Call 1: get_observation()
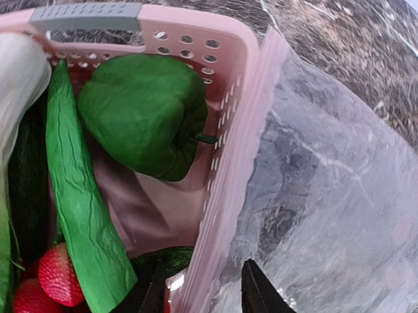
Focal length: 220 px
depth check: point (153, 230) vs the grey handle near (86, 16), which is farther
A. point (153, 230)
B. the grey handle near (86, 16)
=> A
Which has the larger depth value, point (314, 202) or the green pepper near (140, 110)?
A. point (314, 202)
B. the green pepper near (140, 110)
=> A
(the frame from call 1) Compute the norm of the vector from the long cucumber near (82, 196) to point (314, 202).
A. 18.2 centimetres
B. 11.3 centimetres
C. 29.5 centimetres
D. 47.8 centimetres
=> A
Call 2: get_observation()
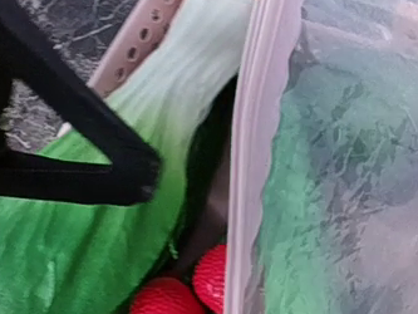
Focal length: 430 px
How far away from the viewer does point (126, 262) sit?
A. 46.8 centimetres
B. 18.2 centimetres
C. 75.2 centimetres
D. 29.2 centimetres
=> B
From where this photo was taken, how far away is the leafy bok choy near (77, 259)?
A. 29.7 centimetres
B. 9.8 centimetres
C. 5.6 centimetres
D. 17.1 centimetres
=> D
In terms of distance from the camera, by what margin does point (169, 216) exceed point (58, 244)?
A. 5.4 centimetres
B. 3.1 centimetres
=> B
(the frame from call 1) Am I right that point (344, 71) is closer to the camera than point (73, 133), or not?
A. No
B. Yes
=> A
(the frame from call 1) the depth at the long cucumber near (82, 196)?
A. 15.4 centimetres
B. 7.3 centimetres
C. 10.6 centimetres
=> C
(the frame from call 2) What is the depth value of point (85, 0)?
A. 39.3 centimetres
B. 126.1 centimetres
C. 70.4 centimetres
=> A
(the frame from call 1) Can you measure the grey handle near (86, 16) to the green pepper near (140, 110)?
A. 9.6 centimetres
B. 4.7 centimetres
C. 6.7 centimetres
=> C
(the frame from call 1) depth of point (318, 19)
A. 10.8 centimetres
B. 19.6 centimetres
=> B
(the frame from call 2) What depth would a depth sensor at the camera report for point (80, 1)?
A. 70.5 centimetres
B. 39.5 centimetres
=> B
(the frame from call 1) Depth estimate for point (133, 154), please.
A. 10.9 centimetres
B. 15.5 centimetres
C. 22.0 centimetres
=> A
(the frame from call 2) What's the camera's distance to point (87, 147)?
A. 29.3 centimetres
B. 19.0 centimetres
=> B
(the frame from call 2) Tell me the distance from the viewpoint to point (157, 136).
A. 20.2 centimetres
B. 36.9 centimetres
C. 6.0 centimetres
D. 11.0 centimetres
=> A
